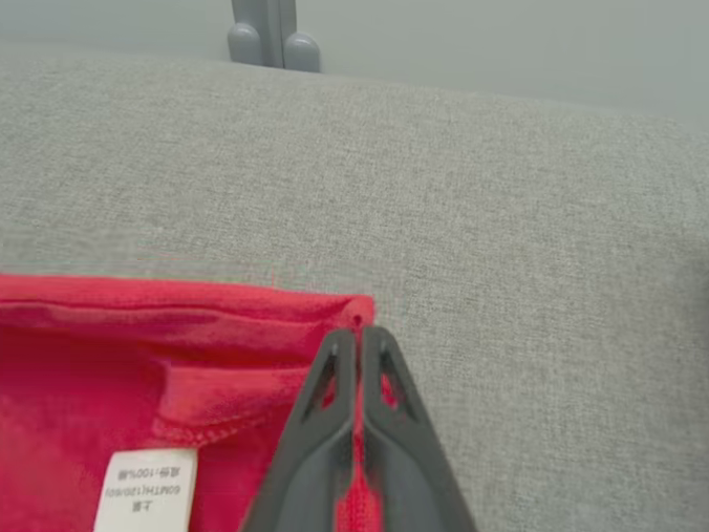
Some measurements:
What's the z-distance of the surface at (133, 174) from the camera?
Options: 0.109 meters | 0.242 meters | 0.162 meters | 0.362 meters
0.242 meters
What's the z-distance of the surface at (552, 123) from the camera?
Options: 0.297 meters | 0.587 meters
0.297 meters
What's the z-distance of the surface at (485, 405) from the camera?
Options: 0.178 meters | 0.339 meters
0.178 meters
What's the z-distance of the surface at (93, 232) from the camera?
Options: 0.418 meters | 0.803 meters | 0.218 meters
0.218 meters
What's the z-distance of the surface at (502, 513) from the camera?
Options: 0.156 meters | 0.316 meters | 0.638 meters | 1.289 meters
0.156 meters
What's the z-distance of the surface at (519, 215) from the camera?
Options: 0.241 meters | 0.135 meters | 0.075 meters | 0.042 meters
0.241 meters
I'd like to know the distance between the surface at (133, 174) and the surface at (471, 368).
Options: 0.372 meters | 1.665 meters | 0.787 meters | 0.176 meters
0.176 meters
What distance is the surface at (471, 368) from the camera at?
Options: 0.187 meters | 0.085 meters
0.187 meters
